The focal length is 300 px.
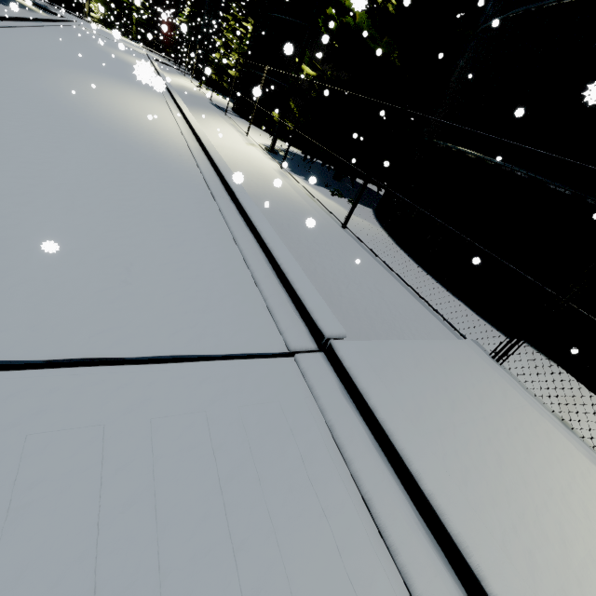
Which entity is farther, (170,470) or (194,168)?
(194,168)

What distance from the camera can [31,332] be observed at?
2430 mm

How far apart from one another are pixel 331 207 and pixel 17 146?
25.3 feet

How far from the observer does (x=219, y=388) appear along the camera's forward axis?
8.87ft

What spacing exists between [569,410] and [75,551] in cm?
607

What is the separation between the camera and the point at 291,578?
1826 mm

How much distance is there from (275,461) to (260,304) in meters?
2.07

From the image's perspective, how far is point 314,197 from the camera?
973 centimetres

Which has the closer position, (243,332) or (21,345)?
(21,345)

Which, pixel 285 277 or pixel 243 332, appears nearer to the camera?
pixel 243 332

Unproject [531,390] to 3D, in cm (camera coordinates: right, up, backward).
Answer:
(357, -142, -457)

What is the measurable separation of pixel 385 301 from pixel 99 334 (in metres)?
4.41

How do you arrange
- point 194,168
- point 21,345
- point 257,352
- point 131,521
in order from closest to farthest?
point 131,521 < point 21,345 < point 257,352 < point 194,168

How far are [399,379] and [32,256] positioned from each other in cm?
418

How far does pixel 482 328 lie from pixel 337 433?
5.13 m

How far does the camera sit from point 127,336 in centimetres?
276

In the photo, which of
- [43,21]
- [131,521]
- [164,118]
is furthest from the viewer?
[43,21]

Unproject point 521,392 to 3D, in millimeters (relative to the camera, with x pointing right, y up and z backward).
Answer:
(3297, -1391, -4387)

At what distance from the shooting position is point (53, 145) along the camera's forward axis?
5488mm

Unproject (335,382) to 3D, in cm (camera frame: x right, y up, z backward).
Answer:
(41, -92, -327)

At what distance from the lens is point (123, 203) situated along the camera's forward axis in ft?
15.7

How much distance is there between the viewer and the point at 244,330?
11.4 feet

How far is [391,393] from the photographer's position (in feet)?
10.5
